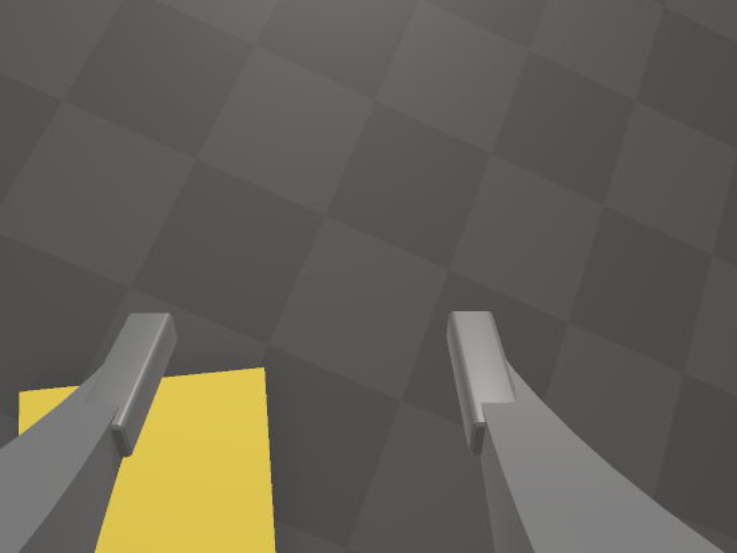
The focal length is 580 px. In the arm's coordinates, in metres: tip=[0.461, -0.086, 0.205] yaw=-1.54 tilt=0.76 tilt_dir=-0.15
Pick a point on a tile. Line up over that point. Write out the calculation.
Tile: at (188, 468)
Going straight down, the gripper lands at: (287, 339)
Offset right in the image ≈ -0.034 m
Offset up in the image ≈ -0.045 m
Image right, in the arm's axes = (cos(yaw), sin(yaw)) = (cos(-1.54), sin(-1.54)) = (0.031, -1.000)
Image up, in the arm's axes = (-sin(yaw), cos(yaw)) = (1.000, 0.031)
Move = offset right * image right + offset up * image up = -0.034 * (0.031, -1.000) + (-0.045) * (1.000, 0.031) = (-0.046, 0.033) m
New position = tip + move = (0.461, -0.086) + (-0.046, 0.033) = (0.415, -0.053) m
Length of the move = sqrt((-0.046)^2 + 0.033^2) = 0.057 m
Lined up before the move (within 0.02 m)? 0.057 >= 0.02, so no
